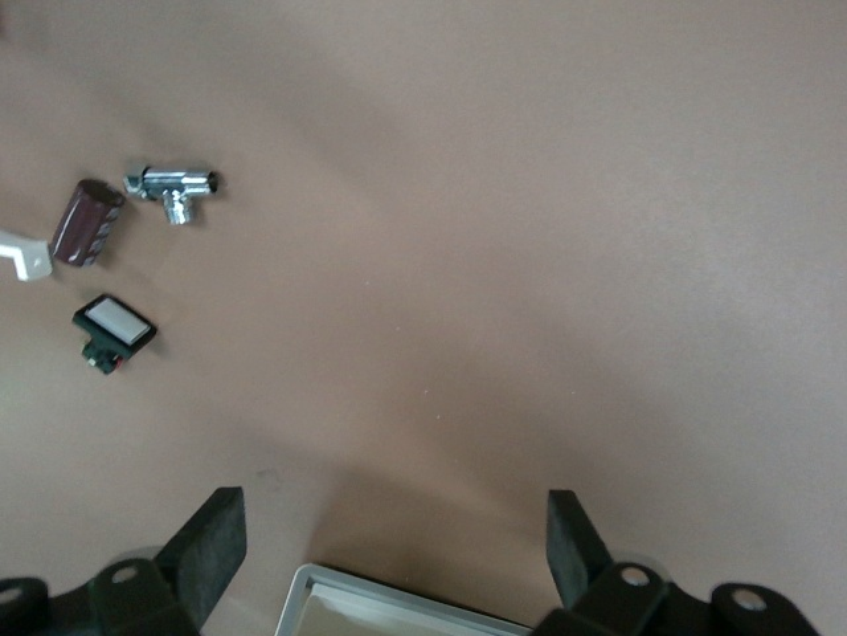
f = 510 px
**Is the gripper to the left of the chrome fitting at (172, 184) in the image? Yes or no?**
No.

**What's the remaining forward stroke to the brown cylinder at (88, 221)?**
The brown cylinder at (88, 221): 20.6 centimeters.

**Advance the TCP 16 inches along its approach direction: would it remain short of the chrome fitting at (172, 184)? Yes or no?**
No.

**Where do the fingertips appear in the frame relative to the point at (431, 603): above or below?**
The fingertips appear above the point at (431, 603) in the frame.

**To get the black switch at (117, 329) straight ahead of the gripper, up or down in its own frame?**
For pointing at the black switch at (117, 329), the required vertical shift in the gripper's frame is up.

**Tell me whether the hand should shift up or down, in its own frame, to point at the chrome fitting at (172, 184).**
Go up.

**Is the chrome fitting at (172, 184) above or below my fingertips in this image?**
In the image, the chrome fitting at (172, 184) is above the fingertips.

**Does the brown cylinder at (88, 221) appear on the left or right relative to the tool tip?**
I'd say left.

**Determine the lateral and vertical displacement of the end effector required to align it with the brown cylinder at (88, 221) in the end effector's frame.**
You'd move 23.0 centimeters to the left and 11.7 centimeters up.

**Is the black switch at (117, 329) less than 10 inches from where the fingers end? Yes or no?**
No.

